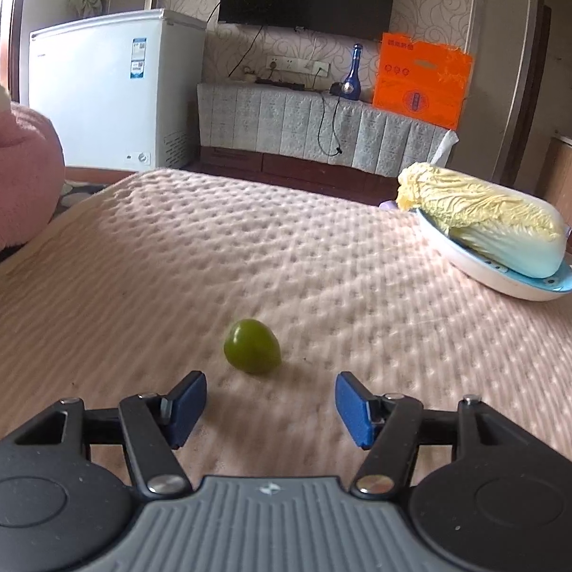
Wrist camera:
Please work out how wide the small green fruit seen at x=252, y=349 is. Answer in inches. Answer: 1.2 inches
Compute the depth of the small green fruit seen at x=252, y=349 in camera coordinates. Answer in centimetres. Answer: 17.4 centimetres
